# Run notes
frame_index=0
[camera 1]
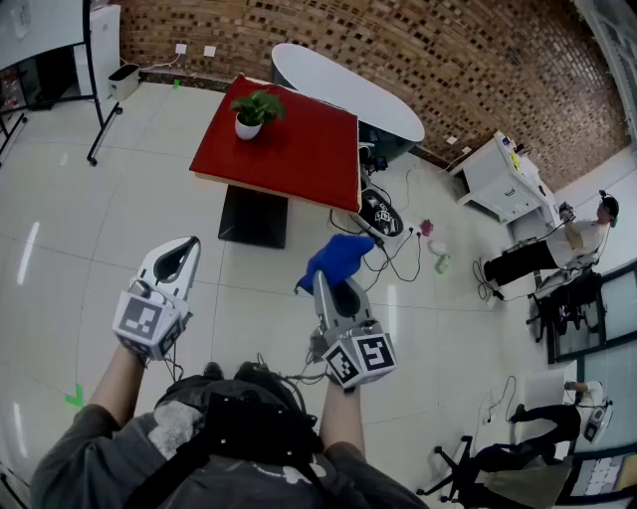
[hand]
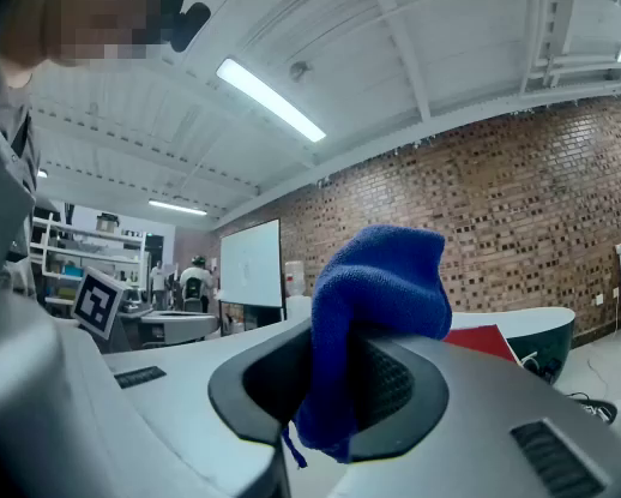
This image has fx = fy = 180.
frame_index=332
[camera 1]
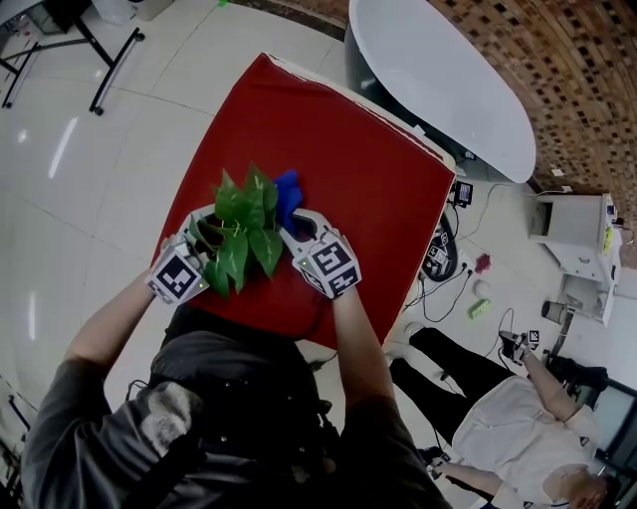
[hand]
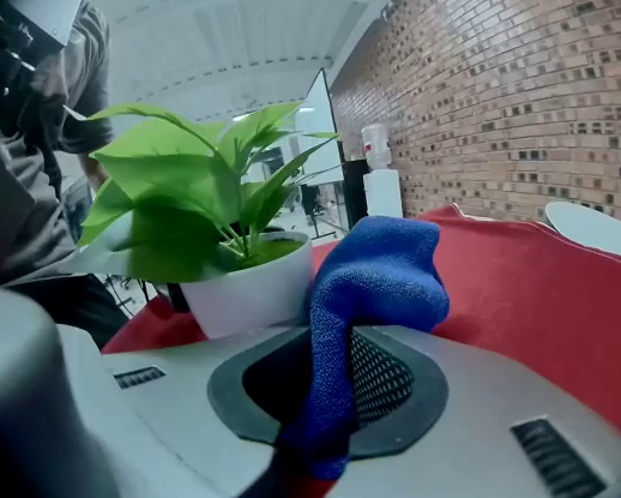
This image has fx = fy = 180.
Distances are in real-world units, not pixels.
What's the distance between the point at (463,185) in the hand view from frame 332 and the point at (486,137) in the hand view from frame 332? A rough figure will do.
About 0.4 metres.
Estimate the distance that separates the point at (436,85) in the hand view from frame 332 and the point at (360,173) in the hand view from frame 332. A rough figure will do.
They're about 1.4 metres apart.
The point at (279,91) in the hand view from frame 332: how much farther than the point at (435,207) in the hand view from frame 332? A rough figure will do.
My estimate is 1.9 metres.
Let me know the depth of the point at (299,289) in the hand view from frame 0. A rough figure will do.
The point at (299,289) in the hand view from frame 0 sits about 2.6 metres away.
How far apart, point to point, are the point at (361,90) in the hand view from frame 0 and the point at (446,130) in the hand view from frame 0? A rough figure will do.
Around 1.2 metres, point to point.
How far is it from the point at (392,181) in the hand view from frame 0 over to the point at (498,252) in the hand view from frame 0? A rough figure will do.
Looks like 1.5 metres.
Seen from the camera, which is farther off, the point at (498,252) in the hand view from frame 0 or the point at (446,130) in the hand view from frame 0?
The point at (446,130) in the hand view from frame 0, I'd say.
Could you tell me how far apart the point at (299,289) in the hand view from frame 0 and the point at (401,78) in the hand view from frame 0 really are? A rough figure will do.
Approximately 3.1 metres.
